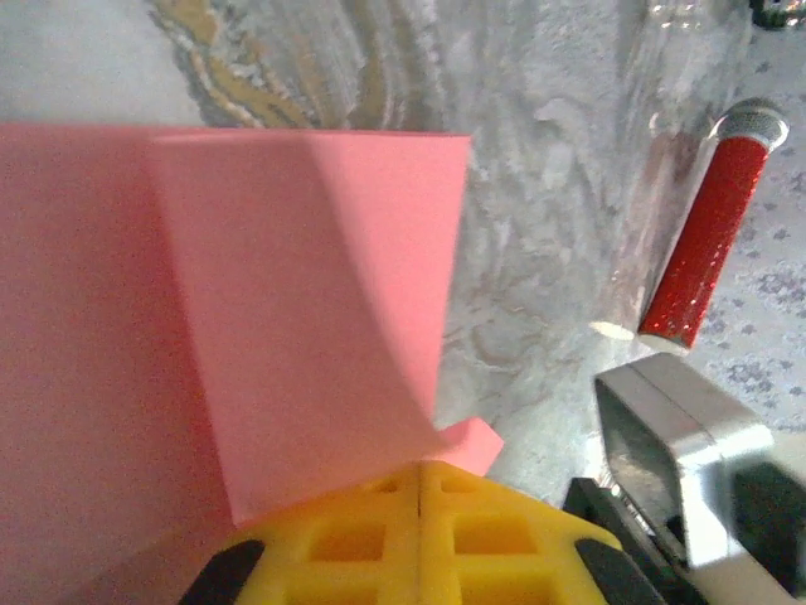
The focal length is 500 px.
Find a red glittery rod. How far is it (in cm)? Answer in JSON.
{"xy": [751, 129], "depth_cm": 40.1}
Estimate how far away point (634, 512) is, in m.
0.170
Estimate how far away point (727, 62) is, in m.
0.386
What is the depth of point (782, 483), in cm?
10.4
